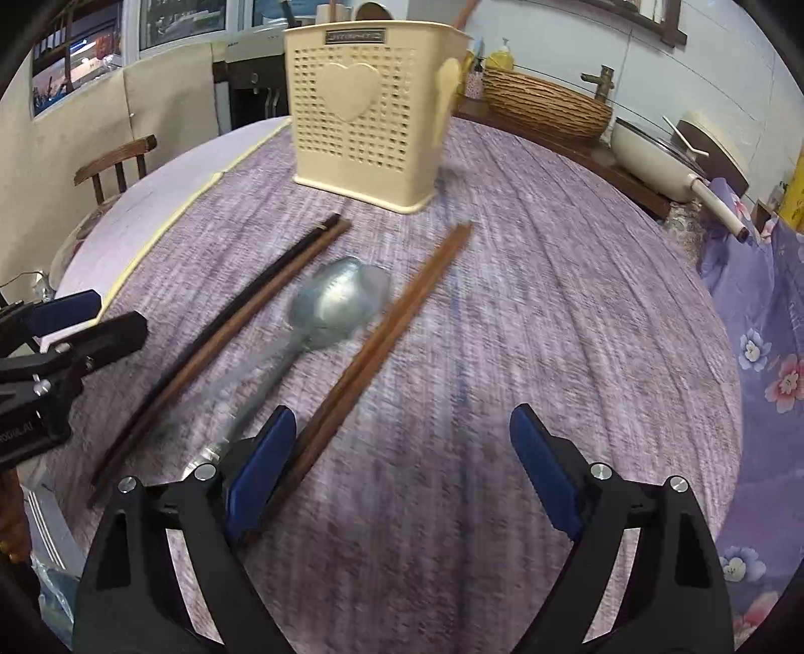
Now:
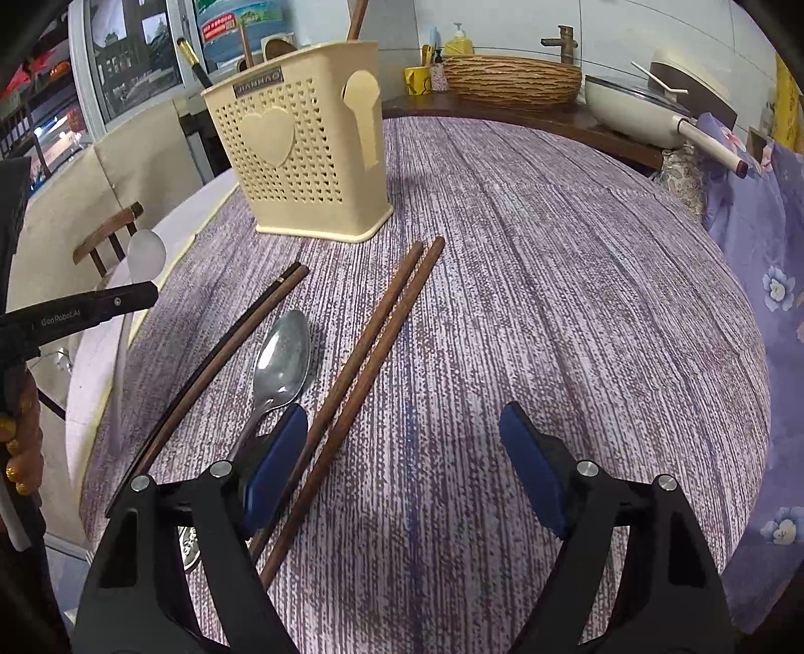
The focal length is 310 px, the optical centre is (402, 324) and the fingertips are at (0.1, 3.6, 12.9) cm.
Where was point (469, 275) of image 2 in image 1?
[509, 266]
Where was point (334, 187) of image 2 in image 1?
[398, 155]
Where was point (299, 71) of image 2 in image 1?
[404, 38]
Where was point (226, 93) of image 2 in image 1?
[314, 37]
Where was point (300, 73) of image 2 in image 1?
[404, 41]
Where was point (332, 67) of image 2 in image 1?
[439, 45]
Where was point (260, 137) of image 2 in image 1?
[336, 88]
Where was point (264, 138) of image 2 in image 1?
[341, 90]
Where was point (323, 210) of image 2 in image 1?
[378, 174]
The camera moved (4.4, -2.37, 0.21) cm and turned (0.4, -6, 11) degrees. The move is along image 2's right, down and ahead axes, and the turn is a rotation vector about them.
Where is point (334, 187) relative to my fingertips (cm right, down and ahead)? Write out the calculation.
In image 1: (398, 155)
Lens distortion: large, but it mostly cancels out here
Without the rotation = (398, 155) rotated by (-0.4, 6, -11) degrees = (398, 159)
Parallax in x = 398 - 334 = 64 px
Pixels from centre = 398 - 402 = -4 px
Depth = (focal length × move right - pixels from centre × move ahead) / parallax = (310 × 4.4 - (-4) × 0.21) / 64 = (1364 - (-0.84)) / 64 = 1364.84 / 64 = 21.3 cm
Right of the camera ≈ -5.1 cm
Down from the camera ≈ -10.2 cm
Offset = (right, down, depth) - fingertips = (-5.1, -10.2, 21.3) - (0.1, 3.6, 12.9) = (-5.2, -13.8, 8.4) cm
Would the fingertips close on that exact spot? no
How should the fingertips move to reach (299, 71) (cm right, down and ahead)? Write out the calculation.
In image 1: (404, 38)
Lens distortion: too large to triangulate
Estimated depth ≈ 13.4 cm
Right of the camera ≈ -6.3 cm
Down from the camera ≈ -15.5 cm
Offset = (right, down, depth) - fingertips = (-6.3, -15.5, 13.4) - (0.1, 3.6, 12.9) = (-6.4, -19.1, 0.5) cm
Would the fingertips close on that exact spot? no
